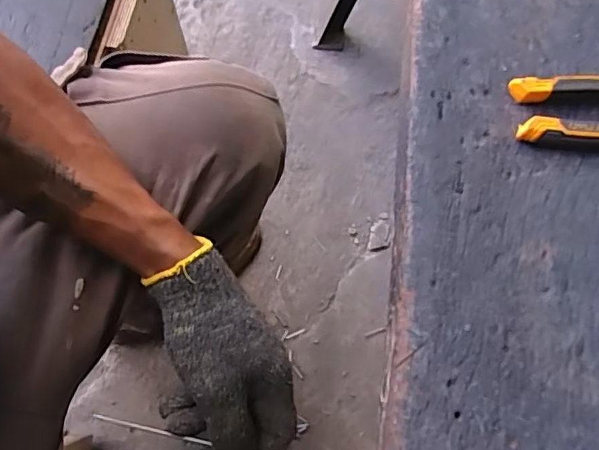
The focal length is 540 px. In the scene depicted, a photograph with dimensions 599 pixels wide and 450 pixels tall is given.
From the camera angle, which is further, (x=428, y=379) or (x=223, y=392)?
(x=428, y=379)

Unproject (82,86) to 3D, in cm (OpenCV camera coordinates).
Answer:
(-15.0, -9.5, 36.6)

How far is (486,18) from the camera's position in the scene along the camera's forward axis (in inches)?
19.83

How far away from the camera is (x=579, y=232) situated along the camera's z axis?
44.3 centimetres

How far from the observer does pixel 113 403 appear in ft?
2.39

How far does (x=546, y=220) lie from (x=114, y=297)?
33.0cm

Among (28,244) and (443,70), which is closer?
(28,244)

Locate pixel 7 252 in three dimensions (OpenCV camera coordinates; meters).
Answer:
(-0.202, 0.019, 0.351)

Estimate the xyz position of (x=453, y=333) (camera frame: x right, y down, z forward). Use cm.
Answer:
(10.9, 8.0, 40.8)

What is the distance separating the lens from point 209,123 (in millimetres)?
366

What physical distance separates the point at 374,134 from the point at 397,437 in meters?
0.62

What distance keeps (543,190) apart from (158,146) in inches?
11.75

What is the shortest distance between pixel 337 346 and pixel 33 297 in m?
0.52

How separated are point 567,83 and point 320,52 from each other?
1.808 feet

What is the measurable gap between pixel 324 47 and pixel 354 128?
150mm

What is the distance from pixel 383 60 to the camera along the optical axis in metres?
0.96

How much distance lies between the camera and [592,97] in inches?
18.48

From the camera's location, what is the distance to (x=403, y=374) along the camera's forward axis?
0.40m

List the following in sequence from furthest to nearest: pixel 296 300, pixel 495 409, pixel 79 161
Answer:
pixel 296 300, pixel 495 409, pixel 79 161

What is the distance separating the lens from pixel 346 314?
814mm

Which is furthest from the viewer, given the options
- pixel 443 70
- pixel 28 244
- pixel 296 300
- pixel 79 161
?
pixel 296 300

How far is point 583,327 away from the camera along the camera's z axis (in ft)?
1.38

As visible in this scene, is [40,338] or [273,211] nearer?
[40,338]
